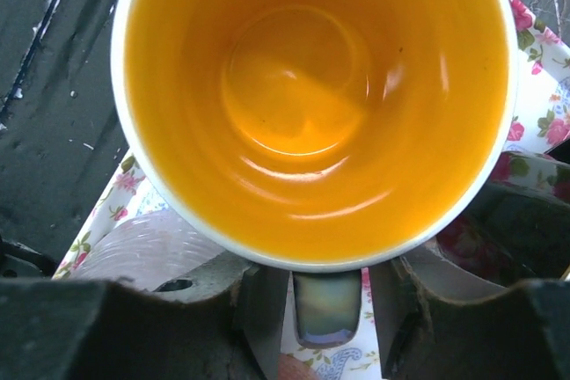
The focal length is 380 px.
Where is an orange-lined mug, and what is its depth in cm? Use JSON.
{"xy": [314, 72], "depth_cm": 14.1}
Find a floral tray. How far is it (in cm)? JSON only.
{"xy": [566, 100], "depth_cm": 22.6}
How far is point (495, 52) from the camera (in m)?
0.090
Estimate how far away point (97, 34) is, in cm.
17.7
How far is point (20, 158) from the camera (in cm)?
18.3
